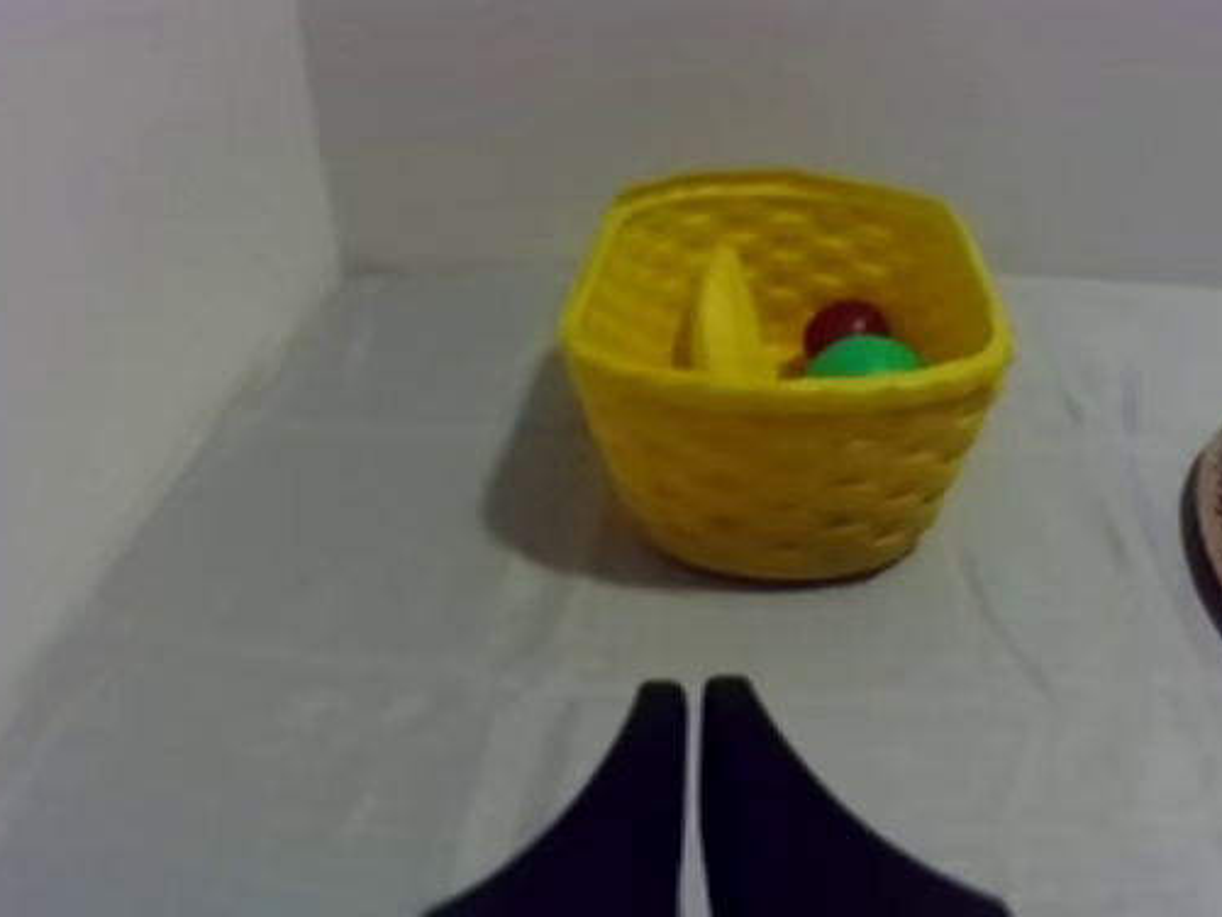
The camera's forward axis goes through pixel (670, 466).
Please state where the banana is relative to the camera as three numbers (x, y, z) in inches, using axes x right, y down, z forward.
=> (1.2, -3.3, 20.3)
